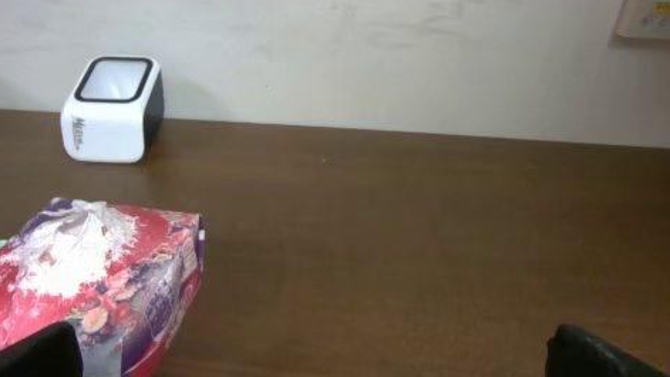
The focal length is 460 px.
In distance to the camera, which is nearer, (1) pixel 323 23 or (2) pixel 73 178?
(2) pixel 73 178

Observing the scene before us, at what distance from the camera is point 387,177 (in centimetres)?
52.0

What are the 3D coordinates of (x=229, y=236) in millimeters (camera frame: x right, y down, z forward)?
(-93, 43, 403)

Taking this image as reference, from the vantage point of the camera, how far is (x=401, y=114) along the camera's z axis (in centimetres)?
61.6

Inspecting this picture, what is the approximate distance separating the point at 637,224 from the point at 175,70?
55.4 centimetres

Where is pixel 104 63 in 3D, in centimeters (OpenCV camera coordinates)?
(-27.6, -15.0, 53.2)

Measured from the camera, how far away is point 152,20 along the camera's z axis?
557mm

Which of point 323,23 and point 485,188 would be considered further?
point 323,23

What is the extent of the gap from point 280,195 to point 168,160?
0.495ft

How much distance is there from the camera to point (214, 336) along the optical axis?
308 millimetres

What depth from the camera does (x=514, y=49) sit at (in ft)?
1.866

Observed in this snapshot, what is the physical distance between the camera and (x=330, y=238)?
0.414m

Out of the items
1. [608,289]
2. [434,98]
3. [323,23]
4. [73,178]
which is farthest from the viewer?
[434,98]

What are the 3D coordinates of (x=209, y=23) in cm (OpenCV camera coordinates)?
(-15.5, -20.4, 55.8)

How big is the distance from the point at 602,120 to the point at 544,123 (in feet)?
0.240

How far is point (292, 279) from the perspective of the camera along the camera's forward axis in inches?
14.32

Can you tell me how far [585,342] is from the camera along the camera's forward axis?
86 mm

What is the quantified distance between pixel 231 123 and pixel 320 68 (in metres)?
0.142

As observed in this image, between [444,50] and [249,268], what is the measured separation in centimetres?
37.0

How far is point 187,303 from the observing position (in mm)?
319

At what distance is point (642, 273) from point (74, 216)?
44.6 cm

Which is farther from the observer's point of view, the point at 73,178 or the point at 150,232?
the point at 73,178

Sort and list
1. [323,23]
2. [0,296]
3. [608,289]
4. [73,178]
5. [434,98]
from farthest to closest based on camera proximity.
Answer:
[434,98]
[323,23]
[73,178]
[608,289]
[0,296]
